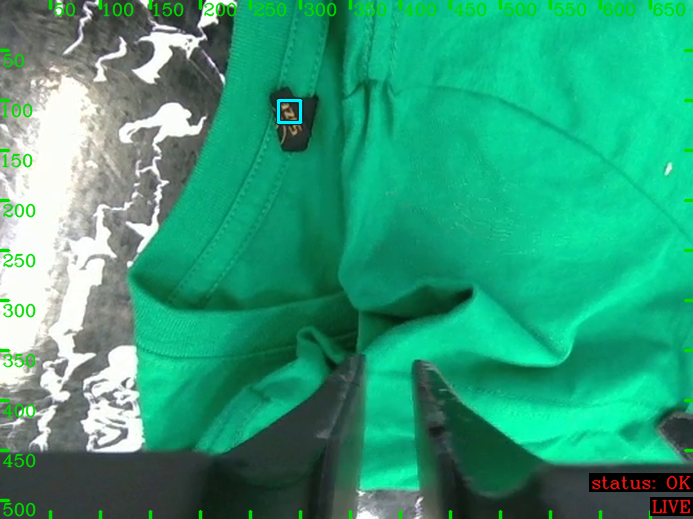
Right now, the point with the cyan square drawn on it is 8.2 centimetres from the gripper tips.
